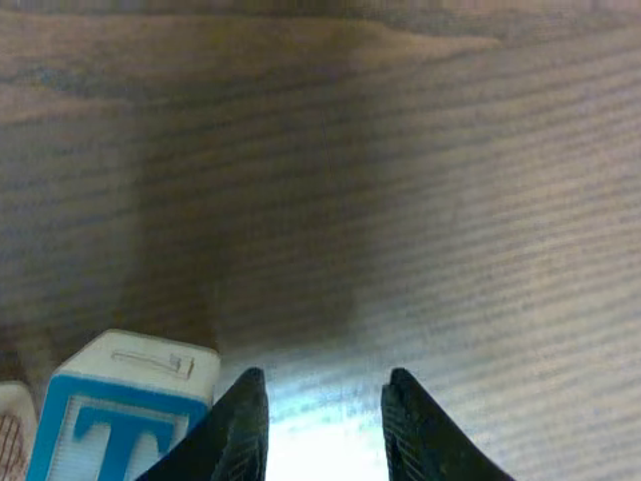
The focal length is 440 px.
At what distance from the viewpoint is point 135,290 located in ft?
0.361

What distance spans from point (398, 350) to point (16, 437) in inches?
3.76

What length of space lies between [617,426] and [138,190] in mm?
160

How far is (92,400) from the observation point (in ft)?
0.264

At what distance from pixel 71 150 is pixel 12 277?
0.034 metres

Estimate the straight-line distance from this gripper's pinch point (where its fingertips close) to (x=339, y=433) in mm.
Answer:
33

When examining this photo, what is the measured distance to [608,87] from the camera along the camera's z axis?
129 mm

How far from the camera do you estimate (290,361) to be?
0.118 m

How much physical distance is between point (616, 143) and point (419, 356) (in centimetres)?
8.8

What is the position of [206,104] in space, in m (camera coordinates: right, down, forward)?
(-0.029, -0.035, 0.111)

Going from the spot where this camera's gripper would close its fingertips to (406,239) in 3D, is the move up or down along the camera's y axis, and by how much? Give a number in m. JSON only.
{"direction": "up", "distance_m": 0.034}

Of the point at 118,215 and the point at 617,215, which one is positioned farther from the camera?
the point at 617,215

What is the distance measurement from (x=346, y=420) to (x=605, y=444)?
0.085 m

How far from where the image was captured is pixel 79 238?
0.107 metres

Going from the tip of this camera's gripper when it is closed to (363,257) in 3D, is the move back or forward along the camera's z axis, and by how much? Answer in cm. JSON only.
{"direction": "forward", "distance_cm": 2.4}

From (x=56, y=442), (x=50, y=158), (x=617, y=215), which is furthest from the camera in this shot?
(x=617, y=215)

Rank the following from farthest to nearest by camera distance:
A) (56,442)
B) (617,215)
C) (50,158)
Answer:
(617,215) → (50,158) → (56,442)

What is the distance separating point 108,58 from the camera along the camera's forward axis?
10.6cm

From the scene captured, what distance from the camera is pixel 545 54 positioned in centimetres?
12.5

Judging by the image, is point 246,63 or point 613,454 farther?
point 613,454

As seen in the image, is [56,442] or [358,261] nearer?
[56,442]

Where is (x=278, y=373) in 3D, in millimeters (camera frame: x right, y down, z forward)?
(-11, 36, 117)

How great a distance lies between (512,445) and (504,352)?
0.029m

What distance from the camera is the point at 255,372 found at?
9.2 cm

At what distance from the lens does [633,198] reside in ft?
0.435

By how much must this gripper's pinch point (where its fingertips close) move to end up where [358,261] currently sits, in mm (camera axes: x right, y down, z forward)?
(11, -28, 24)

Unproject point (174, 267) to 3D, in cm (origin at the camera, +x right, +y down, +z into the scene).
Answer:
(-3.7, 0.7, 11.1)
